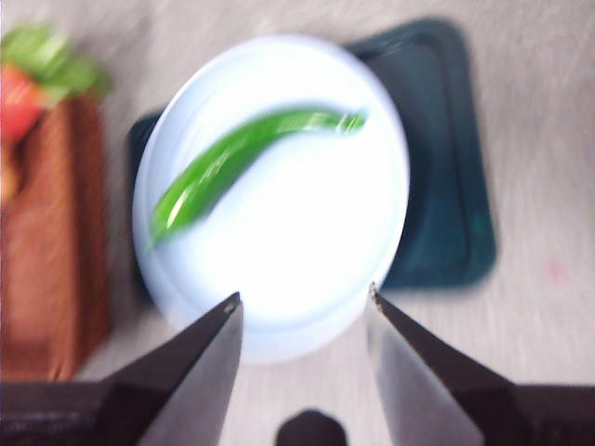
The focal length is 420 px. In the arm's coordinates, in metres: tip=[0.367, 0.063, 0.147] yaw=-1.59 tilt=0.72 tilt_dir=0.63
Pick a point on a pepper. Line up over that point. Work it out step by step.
Pepper: pixel (238, 163)
Going straight down, the gripper lands at: (403, 301)
Error right in the image ≈ -0.099 m
Error up in the image ≈ 0.089 m
Image right, in the arm's axes = (cos(yaw), sin(yaw)) = (cos(-1.59), sin(-1.59)) = (-0.019, -1.000)
Image up, in the arm's axes = (-sin(yaw), cos(yaw)) = (1.000, -0.019)
Move = error right × image right + error up × image up = -0.099 × (-0.019, -1.000) + 0.089 × (1.000, -0.019) = (0.091, 0.097) m
Target = tip + move = (0.367, 0.063) + (0.091, 0.097) = (0.458, 0.160) m
Distance to move = √(0.091² + 0.097²) = 0.133 m
Already lined up (within 0.02 m)? 0.133 ≥ 0.02, so no
